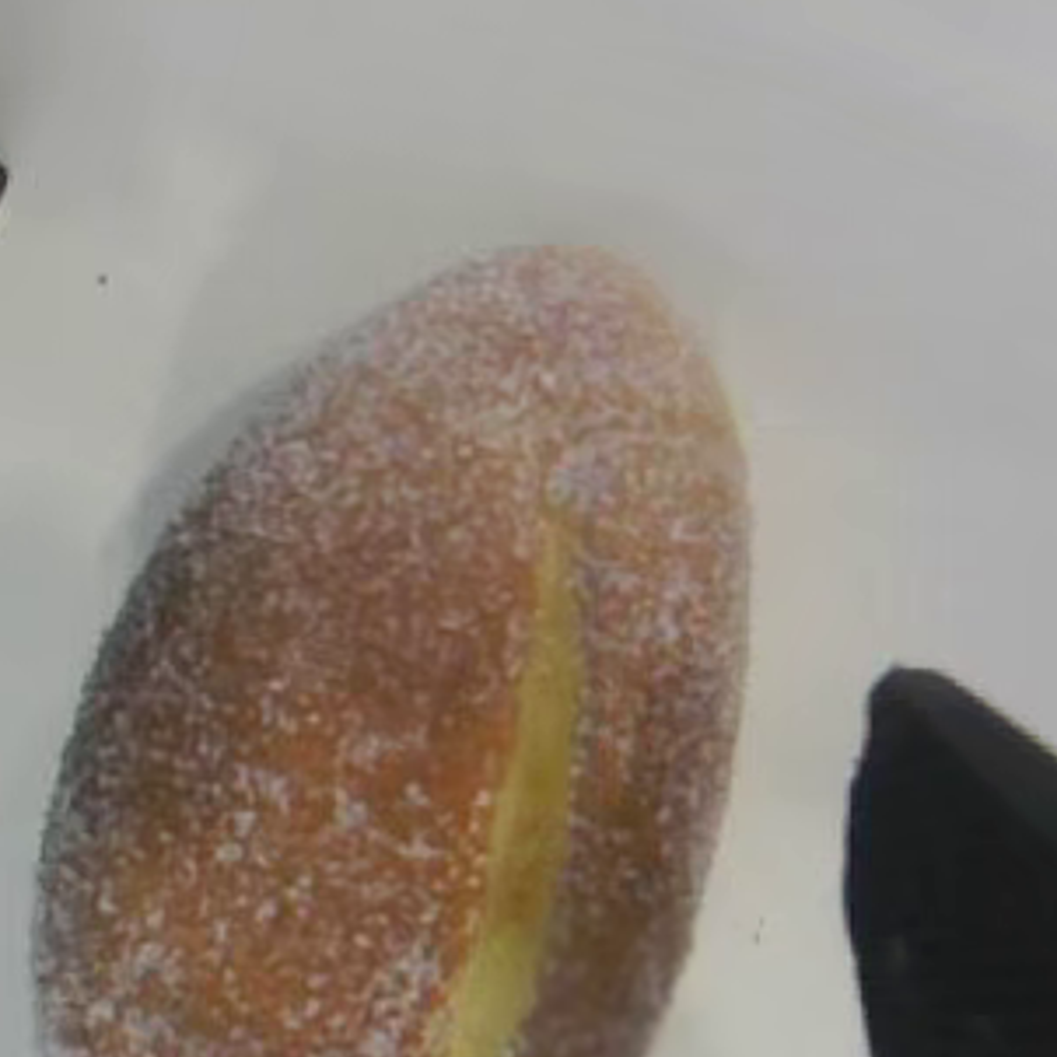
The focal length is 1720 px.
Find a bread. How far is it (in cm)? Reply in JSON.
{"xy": [397, 747], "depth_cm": 14.7}
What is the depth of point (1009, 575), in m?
0.19
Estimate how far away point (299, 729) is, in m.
0.15
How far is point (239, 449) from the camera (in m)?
0.17
